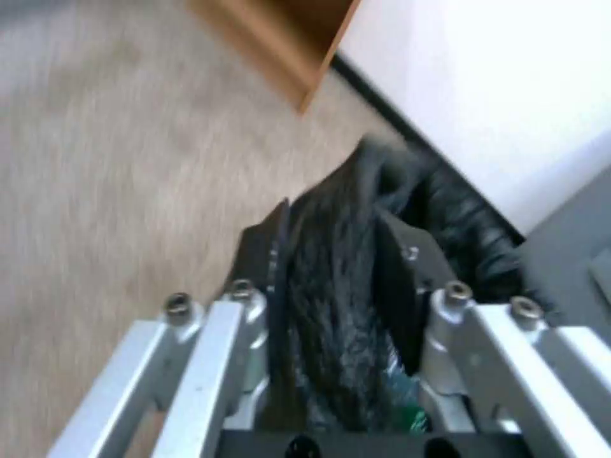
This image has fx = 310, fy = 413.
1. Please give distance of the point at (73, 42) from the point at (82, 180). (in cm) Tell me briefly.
It's about 21.2 cm.
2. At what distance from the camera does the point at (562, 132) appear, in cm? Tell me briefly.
Estimated at 89.4 cm.
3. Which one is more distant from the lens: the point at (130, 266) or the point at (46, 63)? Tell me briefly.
The point at (46, 63) is further away.
